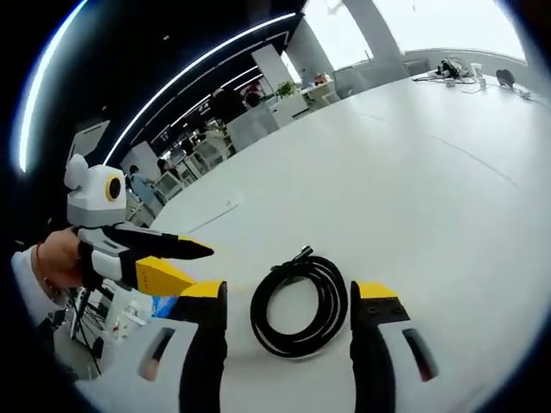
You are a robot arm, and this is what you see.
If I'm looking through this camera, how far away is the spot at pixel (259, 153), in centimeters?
About 72.2 cm.
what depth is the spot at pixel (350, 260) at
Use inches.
7.3 in or so.
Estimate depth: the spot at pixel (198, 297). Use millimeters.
Around 79 mm.
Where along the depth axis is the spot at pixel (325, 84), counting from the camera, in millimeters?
About 2664 mm from the camera.
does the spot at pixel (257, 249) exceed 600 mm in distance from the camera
No.
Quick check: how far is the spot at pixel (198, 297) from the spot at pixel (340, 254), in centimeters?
They're about 16.3 cm apart.
